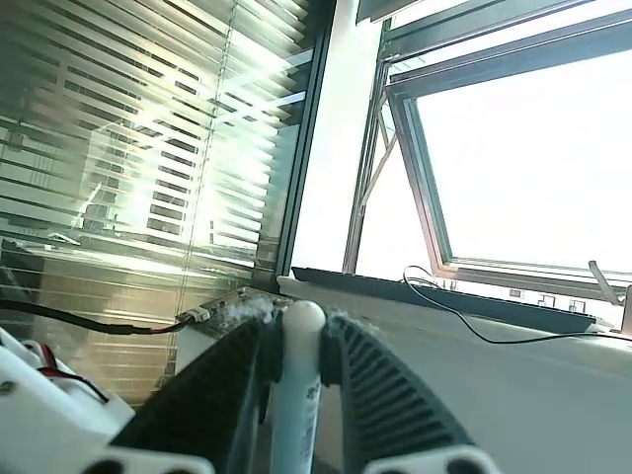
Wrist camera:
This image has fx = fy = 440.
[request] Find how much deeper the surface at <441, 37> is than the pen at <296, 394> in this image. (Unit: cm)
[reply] 70.9 cm
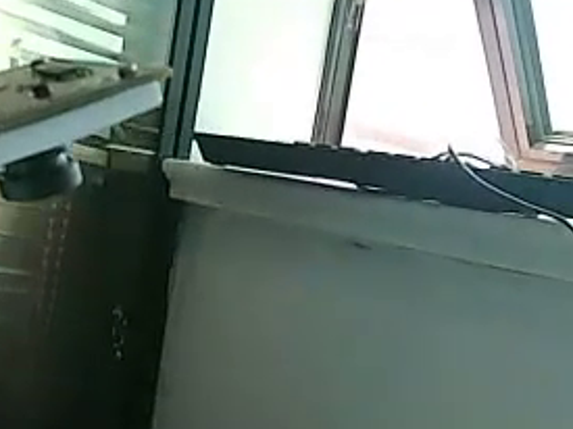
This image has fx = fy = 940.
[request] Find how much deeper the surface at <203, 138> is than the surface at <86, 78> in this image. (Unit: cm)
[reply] 53.2 cm
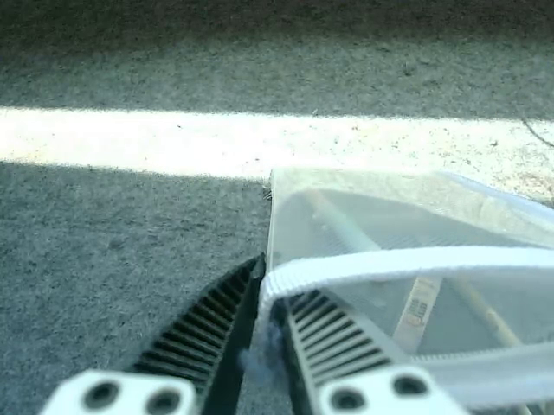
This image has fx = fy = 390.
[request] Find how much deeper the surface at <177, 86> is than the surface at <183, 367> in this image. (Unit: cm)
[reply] 25.5 cm
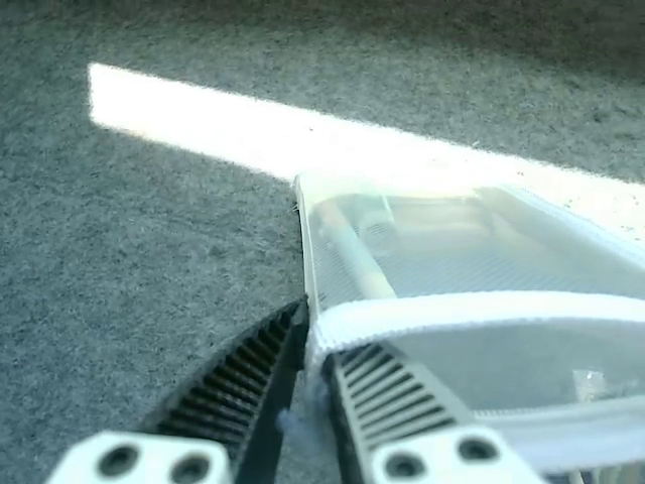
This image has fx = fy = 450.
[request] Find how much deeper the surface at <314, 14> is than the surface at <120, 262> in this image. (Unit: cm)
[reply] 8.5 cm
